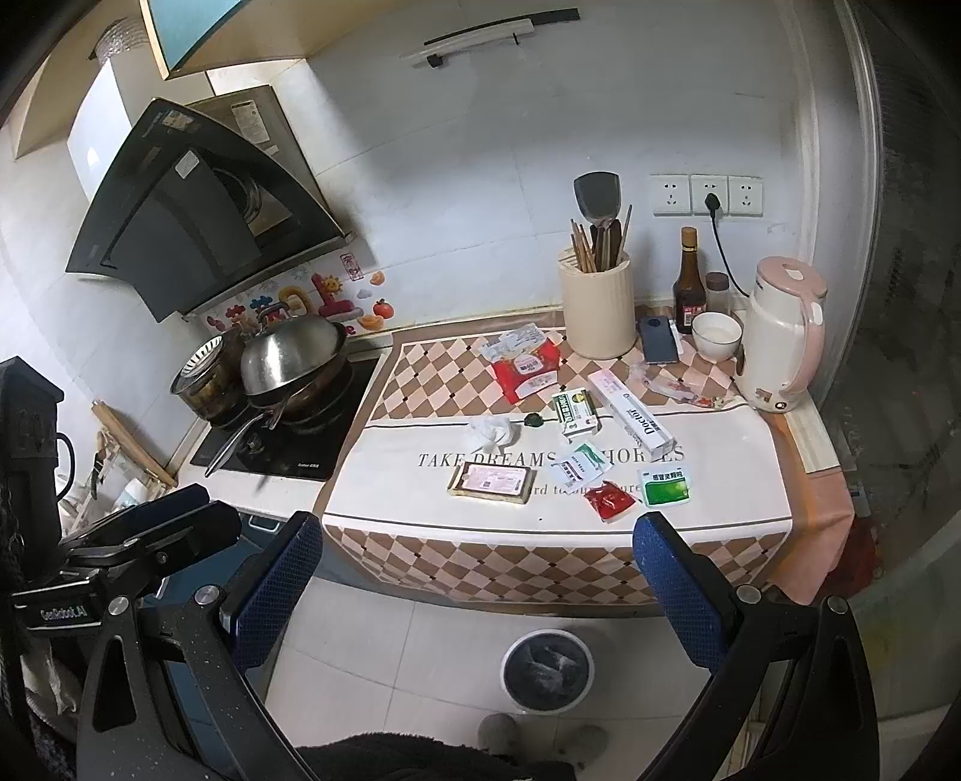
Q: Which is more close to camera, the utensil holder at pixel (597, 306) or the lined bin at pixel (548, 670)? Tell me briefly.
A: The utensil holder, by the look of it.
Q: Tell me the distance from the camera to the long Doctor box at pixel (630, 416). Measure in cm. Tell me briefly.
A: Depth: 60.8 cm.
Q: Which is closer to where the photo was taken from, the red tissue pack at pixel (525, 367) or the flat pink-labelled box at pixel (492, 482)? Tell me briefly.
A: The flat pink-labelled box, by the look of it.
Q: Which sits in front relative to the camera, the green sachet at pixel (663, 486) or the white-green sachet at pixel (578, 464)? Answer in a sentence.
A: The closer one is the green sachet.
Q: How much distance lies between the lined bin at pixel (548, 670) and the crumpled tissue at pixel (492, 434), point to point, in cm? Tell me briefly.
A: Close to 78.3 cm.
